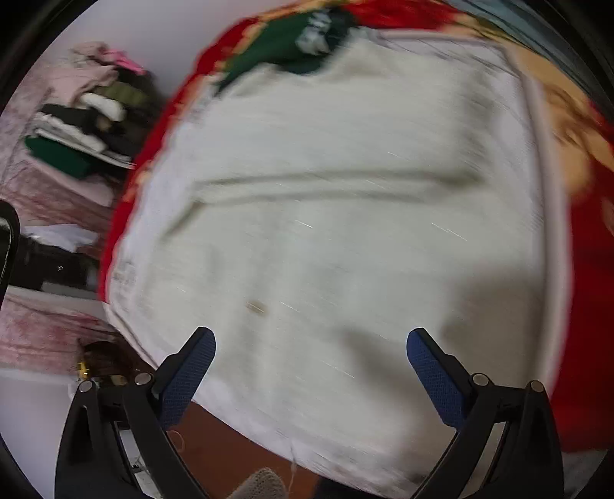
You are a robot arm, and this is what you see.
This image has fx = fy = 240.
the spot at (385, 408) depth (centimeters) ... 14
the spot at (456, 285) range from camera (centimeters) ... 15
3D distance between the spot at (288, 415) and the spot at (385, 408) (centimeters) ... 8
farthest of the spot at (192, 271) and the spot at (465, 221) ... spot at (192, 271)
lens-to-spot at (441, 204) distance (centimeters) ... 16
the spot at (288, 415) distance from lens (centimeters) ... 17
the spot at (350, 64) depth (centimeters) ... 24
